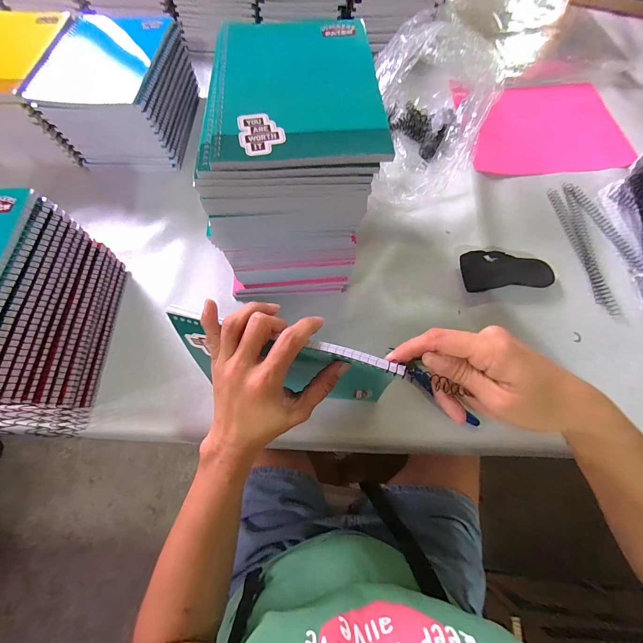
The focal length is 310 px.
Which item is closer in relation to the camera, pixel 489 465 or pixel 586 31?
pixel 586 31

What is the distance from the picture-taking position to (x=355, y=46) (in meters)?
0.301

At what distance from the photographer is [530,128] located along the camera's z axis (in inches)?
21.71

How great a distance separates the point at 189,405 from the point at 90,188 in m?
0.407

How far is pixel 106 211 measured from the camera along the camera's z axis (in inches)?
18.71

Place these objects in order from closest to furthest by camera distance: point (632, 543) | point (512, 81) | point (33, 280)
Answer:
point (632, 543) → point (33, 280) → point (512, 81)

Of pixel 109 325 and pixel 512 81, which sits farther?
pixel 512 81

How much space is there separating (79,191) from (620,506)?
752mm

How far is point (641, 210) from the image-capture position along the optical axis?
43.8 cm

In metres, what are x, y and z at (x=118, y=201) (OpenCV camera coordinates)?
(-0.324, -0.192, 0.490)

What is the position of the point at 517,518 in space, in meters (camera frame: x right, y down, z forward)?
(0.629, 0.633, 0.987)

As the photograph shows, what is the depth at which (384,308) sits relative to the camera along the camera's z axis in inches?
16.10

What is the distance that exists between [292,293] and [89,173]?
0.409 m

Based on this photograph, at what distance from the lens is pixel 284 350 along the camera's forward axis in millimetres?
226

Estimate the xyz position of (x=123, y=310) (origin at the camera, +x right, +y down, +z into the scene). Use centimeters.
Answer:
(-26.5, -1.4, 41.1)

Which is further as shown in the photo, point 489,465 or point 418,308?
point 489,465

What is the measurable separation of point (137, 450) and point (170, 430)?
87.8 centimetres

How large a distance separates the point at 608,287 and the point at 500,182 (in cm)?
21.2

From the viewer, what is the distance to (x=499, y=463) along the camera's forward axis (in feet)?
3.449

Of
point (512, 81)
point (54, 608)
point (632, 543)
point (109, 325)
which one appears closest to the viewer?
point (632, 543)

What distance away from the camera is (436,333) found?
217mm

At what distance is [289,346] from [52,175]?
0.555 metres

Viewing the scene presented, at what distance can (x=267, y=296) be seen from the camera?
1.400 ft
